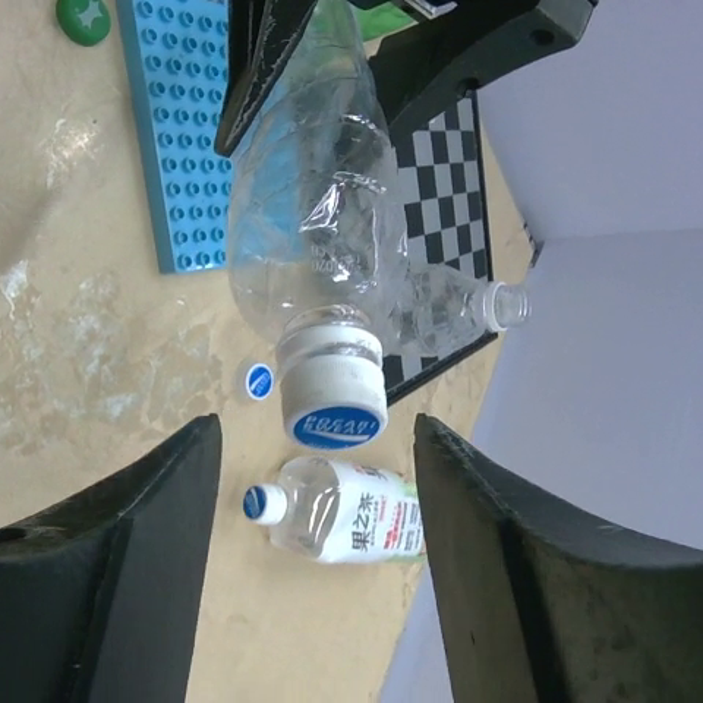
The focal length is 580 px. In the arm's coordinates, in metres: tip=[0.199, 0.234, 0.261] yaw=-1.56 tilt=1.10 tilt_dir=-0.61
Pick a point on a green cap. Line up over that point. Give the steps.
Green cap: pixel (84, 32)
Where the gripper would land: (287, 424)
Gap right in the picture ≈ 0.061 m (measured parallel to the ground, though from here the point appears left of the landing spot)
Gap up in the picture ≈ 0.201 m
Picture right, in the arm's axes = (cos(yaw), sin(yaw)) = (cos(-1.56), sin(-1.56)) = (0.011, -1.000)
Picture up, in the arm's axes = (-sin(yaw), cos(yaw)) = (1.000, 0.011)
Move = gap right × picture right + gap up × picture up = 0.061 × (0.011, -1.000) + 0.201 × (1.000, 0.011) = (0.202, -0.059) m
New position = tip + move = (0.199, 0.234) + (0.202, -0.059) = (0.401, 0.175) m
Distance to move = √(0.202² + (-0.059)²) = 0.210 m
Lined up to begin with (within 0.02 m)? 0.210 ≥ 0.02, so no
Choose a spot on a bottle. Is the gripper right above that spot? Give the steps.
Bottle: pixel (331, 511)
Where the gripper would land: (287, 424)
Gap right in the picture ≈ 0.229 m
Gap up in the picture ≈ -0.118 m
Picture right, in the arm's axes = (cos(yaw), sin(yaw)) = (cos(-1.56), sin(-1.56)) = (0.011, -1.000)
Picture up, in the arm's axes = (-sin(yaw), cos(yaw)) = (1.000, 0.011)
Move = gap right × picture right + gap up × picture up = 0.229 × (0.011, -1.000) + (-0.118) × (1.000, 0.011) = (-0.115, -0.230) m
New position = tip + move = (0.199, 0.234) + (-0.115, -0.230) = (0.084, 0.004) m
Distance to move = √((-0.115)² + (-0.230)²) = 0.257 m
Lined up (within 0.02 m)? 0.257 ≥ 0.02, so no
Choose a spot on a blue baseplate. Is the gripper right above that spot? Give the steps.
Blue baseplate: pixel (172, 37)
Where the gripper would land: (287, 424)
Gap right in the picture ≈ 0.117 m (measured parallel to the ground, though from here the point appears left of the landing spot)
Gap up in the picture ≈ 0.217 m
Picture right, in the arm's axes = (cos(yaw), sin(yaw)) = (cos(-1.56), sin(-1.56)) = (0.011, -1.000)
Picture up, in the arm's axes = (-sin(yaw), cos(yaw)) = (1.000, 0.011)
Move = gap right × picture right + gap up × picture up = 0.117 × (0.011, -1.000) + 0.217 × (1.000, 0.011) = (0.218, -0.115) m
New position = tip + move = (0.199, 0.234) + (0.218, -0.115) = (0.417, 0.119) m
Distance to move = √(0.218² + (-0.115)²) = 0.246 m
Lined up (within 0.02 m)? 0.246 ≥ 0.02, so no
